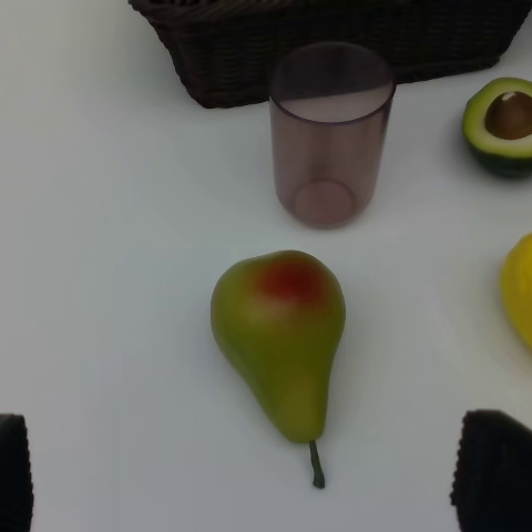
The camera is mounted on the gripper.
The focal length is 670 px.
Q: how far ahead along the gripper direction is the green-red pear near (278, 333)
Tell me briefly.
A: About 19.2cm, forward only.
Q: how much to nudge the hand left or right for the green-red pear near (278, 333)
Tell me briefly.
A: Just about 2.3cm right.
